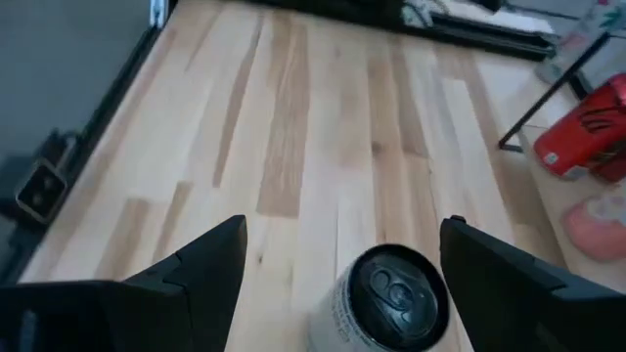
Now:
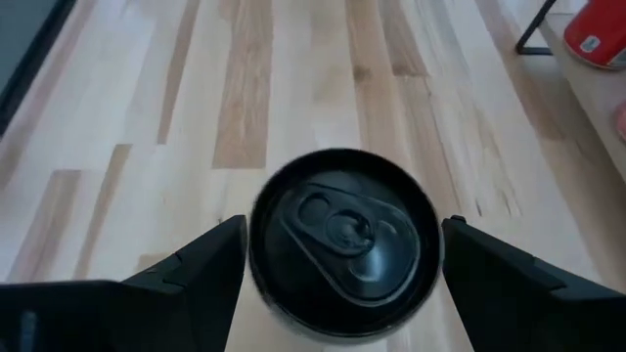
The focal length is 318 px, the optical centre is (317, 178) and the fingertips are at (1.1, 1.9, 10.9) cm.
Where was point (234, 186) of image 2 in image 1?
[273, 232]
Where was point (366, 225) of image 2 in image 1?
[410, 294]
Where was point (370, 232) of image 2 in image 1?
[412, 298]
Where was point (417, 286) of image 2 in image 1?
[430, 333]
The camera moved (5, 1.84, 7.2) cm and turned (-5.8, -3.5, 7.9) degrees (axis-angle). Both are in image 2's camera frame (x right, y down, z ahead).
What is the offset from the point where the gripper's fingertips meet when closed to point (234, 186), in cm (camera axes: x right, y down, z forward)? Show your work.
In image 1: (273, 232)
Lens distortion: small
Corrected for the turn = (273, 232) rotated by (5.8, 3.5, -7.9) degrees = (299, 203)
Parallax in x = 299 - 234 = 65 px
Pixels from centre = 299 - 317 = -18 px
Depth = (focal length * move right - pixels from centre * move ahead) / parallax = (318 * 5 - (-18) * 7.2) / 65 = (1590 - (-129.6)) / 65 = 1719.6 / 65 = 26.5 cm
Right of the camera = (x - centre x) * depth / focal length = (234 - 317) * 26.5 / 318 = -6.9 cm
Down from the camera = (y - centre y) * depth / focal length = (186 - 178) * 26.5 / 318 = 0.7 cm
From the fingertips = (right, down, depth) - fingertips = (-6.9, 0.7, 26.5) - (1.1, 1.9, 10.9) = (-8.0, -1.2, 15.6) cm
Would closing now pinch that exact spot? no
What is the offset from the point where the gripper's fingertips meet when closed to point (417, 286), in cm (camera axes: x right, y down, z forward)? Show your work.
In image 1: (430, 333)
Lens distortion: small
Corrected for the turn = (430, 333) rotated by (5.8, 3.5, -7.9) degrees = (465, 281)
Parallax in x = 465 - 417 = 48 px
Pixels from centre = 465 - 317 = 148 px
Depth = (focal length * move right - pixels from centre * move ahead) / parallax = (318 * 5 - 148 * 7.2) / 48 = (1590 - 1065.6) / 48 = 524.4 / 48 = 10.9 cm
Right of the camera = (x - centre x) * depth / focal length = (417 - 317) * 10.9 / 318 = 3.4 cm
Down from the camera = (y - centre y) * depth / focal length = (286 - 178) * 10.9 / 318 = 3.7 cm
From the fingertips = (right, down, depth) - fingertips = (3.4, 3.7, 10.9) - (1.1, 1.9, 10.9) = (2.3, 1.8, 0.0) cm
Would closing now pinch that exact spot? maybe
